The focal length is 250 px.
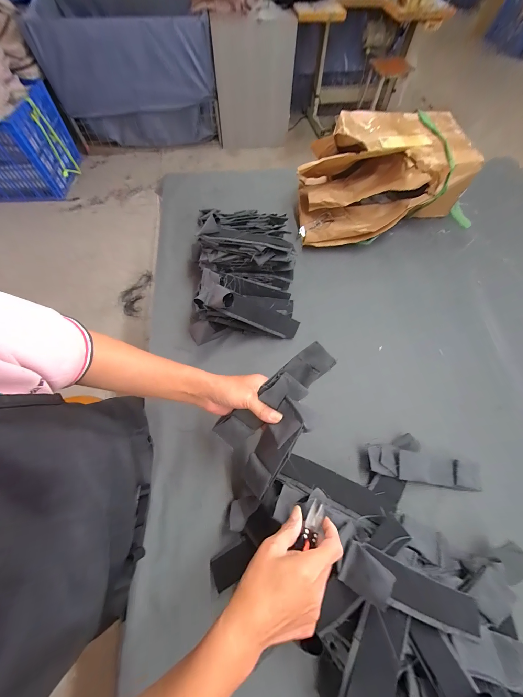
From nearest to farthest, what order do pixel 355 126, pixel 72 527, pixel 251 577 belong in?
1. pixel 72 527
2. pixel 251 577
3. pixel 355 126

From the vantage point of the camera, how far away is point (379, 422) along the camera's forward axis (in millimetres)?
491

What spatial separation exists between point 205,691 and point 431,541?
0.321m

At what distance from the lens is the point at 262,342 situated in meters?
0.552

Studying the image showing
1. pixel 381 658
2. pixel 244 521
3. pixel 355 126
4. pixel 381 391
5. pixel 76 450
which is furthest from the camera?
pixel 355 126

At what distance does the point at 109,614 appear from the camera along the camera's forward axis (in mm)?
307

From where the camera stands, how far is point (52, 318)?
272mm

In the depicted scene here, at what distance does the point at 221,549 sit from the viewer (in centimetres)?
38.9

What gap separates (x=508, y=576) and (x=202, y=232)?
76.8 cm

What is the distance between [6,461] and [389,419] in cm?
54.0

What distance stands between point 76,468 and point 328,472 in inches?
12.91

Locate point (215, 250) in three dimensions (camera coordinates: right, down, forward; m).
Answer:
(-0.099, -0.213, 0.547)

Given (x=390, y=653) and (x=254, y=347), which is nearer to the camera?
(x=390, y=653)

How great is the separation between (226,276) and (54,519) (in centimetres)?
44.8

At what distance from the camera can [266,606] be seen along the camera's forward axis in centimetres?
22.2

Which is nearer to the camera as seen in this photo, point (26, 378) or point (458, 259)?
point (26, 378)

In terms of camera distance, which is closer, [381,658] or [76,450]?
[76,450]

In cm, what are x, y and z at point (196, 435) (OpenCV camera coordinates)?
(-11.9, 16.0, 46.1)

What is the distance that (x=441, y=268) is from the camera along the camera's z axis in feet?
2.176

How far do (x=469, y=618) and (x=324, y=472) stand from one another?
24.1 centimetres

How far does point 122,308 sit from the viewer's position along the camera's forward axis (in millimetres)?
1745

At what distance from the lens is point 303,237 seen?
2.259 feet

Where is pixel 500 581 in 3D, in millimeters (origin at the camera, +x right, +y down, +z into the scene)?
(333, 326, 351)
